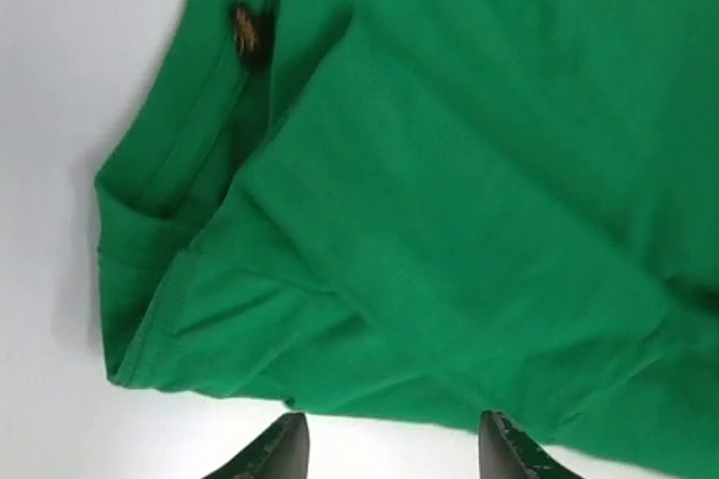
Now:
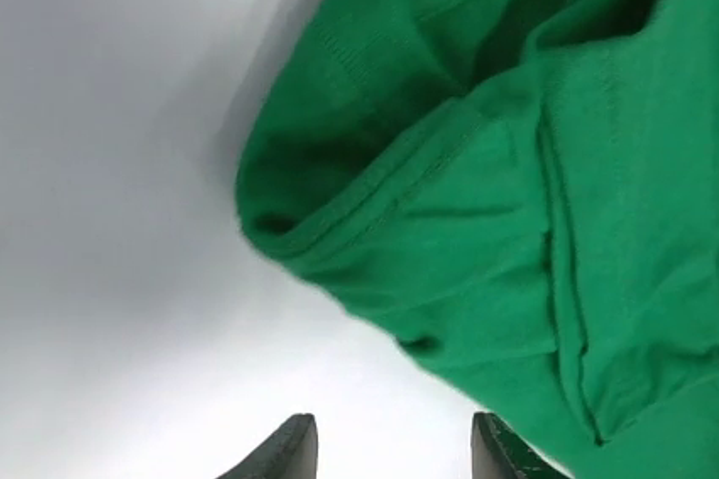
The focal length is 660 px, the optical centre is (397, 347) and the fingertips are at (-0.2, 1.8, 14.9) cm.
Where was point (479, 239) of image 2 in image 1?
[260, 322]
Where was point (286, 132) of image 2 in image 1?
[111, 310]
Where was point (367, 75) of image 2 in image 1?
[137, 258]
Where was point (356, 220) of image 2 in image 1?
[147, 350]
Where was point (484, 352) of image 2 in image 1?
[349, 394]
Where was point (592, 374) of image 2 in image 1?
[502, 381]
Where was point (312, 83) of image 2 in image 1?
[107, 278]
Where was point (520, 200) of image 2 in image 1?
[274, 286]
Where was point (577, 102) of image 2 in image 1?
[275, 199]
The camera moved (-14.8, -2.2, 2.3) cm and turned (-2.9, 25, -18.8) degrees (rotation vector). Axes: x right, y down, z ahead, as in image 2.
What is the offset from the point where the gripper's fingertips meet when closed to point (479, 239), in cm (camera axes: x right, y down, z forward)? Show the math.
Same point in image 1: (260, 322)
Lens distortion: small
Corrected for the turn = (260, 322) rotated by (2.9, -25, 18.8) degrees = (-64, 173)
Shift in x = -64 - 479 = -543 px
Pixels from centre = -64 - 397 = -461 px
Depth = (focal length * move right - pixels from centre * move ahead) / shift = (660 * (-14.8) - (-461) * 2.3) / (-543) = (-9768 - (-1060.3)) / (-543) = -8707.7 / (-543) = 16.0 cm
Right of the camera = (x - centre x) * depth / focal length = (479 - 397) * 16.0 / 660 = 2.0 cm
Down from the camera = (y - centre y) * depth / focal length = (239 - 347) * 16.0 / 660 = -2.6 cm
From the fingertips = (right, down, depth) - fingertips = (2.0, -2.6, 16.0) - (-0.2, 1.8, 14.9) = (2.2, -4.4, 1.1) cm
Is that point where the fingertips would close? no
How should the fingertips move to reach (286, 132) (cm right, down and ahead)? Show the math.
Same point in image 1: (111, 310)
Lens distortion: small
Corrected for the turn = (111, 310) rotated by (2.9, -25, 18.8) degrees = (-295, 72)
Shift in x = -295 - 286 = -581 px
Pixels from centre = -295 - 397 = -692 px
Depth = (focal length * move right - pixels from centre * move ahead) / shift = (660 * (-14.8) - (-692) * 2.3) / (-581) = (-9768 - (-1591.6)) / (-581) = -8176.4 / (-581) = 14.1 cm
Right of the camera = (x - centre x) * depth / focal length = (286 - 397) * 14.1 / 660 = -2.4 cm
Down from the camera = (y - centre y) * depth / focal length = (132 - 347) * 14.1 / 660 = -4.6 cm
From the fingertips = (right, down, depth) - fingertips = (-2.4, -4.6, 14.1) - (-0.2, 1.8, 14.9) = (-2.2, -6.4, -0.8) cm
Is that point where the fingertips would close? no
